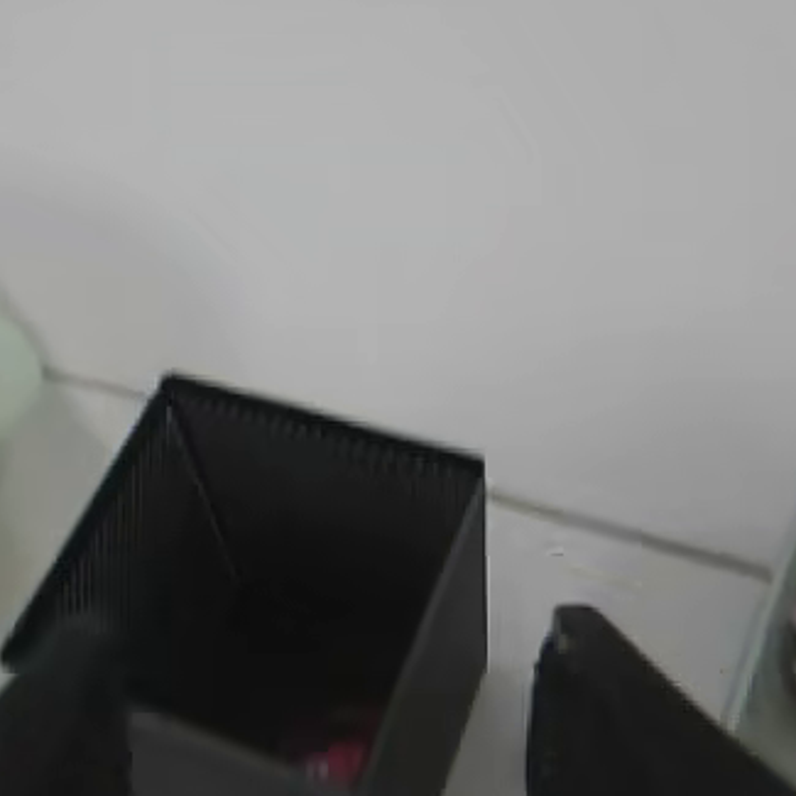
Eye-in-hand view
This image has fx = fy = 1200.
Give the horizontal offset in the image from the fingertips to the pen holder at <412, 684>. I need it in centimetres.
Right: 1.8 cm.
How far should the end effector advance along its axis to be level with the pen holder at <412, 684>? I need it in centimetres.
7.7 cm.
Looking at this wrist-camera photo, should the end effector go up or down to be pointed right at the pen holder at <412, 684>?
Down.
